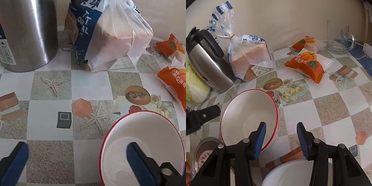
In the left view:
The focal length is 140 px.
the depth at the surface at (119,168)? roughly 16.9 centimeters
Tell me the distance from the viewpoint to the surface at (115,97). roughly 22.3 centimeters
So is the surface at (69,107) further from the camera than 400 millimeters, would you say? no
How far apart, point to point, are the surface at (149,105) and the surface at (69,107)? roughly 13.7 centimeters
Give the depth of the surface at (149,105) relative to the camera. roughly 22.8 centimeters
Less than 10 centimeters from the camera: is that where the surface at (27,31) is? no
